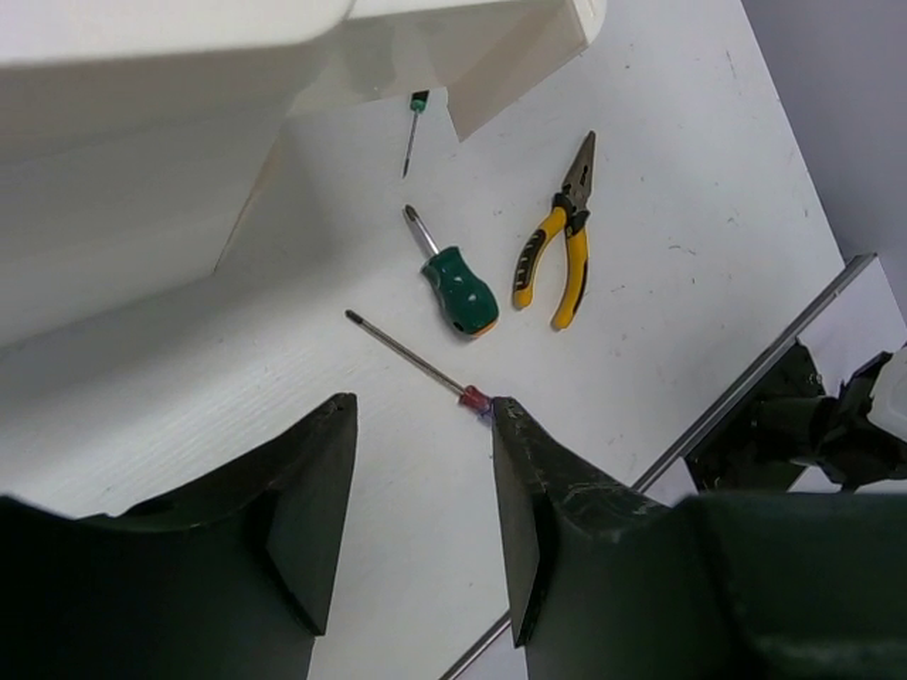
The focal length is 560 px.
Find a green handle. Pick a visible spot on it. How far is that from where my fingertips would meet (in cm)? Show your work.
Where the fingertips would meet: at (422, 408), depth ≈ 14.9 cm
Green handle: at (464, 296), depth ≈ 36.4 cm
Forward = object depth − fingertip depth = 36.4 − 14.9 = 21.5 cm
Right of the fingertips ≈ 1.9 cm
Down from the fingertips ≈ -4.9 cm
Straight-line distance = √(forward² + right² + down²) = √(21.5² + 1.9² + (-4.9)²) = 22.1 cm
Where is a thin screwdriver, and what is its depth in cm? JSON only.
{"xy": [471, 395], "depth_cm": 38.4}
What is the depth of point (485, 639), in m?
0.390
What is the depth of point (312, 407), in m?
0.344
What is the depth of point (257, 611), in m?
0.079
